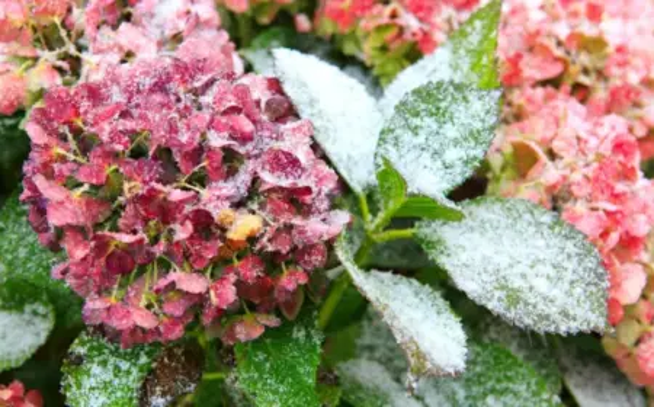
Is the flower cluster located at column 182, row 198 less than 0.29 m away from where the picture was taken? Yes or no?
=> no
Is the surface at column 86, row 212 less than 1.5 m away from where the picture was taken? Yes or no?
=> yes
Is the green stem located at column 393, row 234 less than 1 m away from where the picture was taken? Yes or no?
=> yes
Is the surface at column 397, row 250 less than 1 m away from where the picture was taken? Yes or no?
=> yes
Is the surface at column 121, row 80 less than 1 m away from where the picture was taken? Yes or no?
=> yes
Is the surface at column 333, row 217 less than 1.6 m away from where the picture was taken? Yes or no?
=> yes
